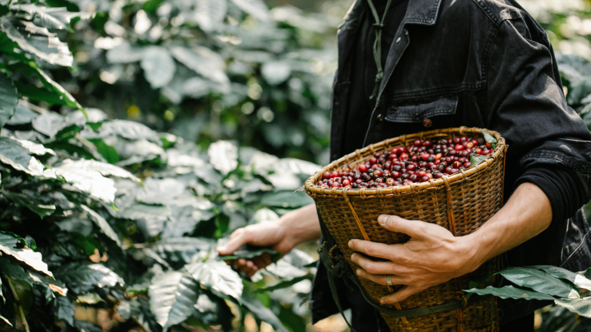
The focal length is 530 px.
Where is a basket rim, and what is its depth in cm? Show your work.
Location: (412, 186)
Edges: (303, 186), (508, 145)
Span in pixels = sqrt((508 - 303)^2 + (186 - 145)^2) = 209 px
Actual span: about 29.6 cm
Distance = focal length * actual span / span in pixels = 530 * 29.6 / 209 = 75.1 cm
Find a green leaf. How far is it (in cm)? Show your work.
Location: (511, 293)
Edges: (462, 289), (556, 299)
Span in pixels = sqrt((556 - 462)^2 + (299 - 289)^2) = 95 px
Actual span: about 13.2 cm
Distance = focal length * actual span / span in pixels = 530 * 13.2 / 95 = 73.6 cm
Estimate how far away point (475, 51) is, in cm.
82.1
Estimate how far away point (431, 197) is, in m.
0.739
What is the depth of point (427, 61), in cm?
89.3
